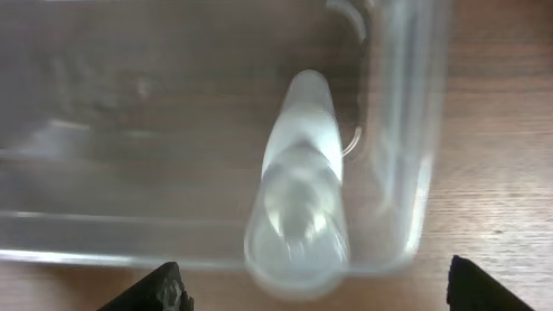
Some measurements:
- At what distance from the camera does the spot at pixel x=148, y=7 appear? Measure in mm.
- about 231 mm
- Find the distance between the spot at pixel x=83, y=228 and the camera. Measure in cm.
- about 29.9 cm
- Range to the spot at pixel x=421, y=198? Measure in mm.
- about 247 mm
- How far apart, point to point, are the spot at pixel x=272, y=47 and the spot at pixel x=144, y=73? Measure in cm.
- about 8.8 cm
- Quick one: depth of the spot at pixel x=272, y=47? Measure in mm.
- about 228 mm
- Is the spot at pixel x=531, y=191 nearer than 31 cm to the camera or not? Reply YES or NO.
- YES
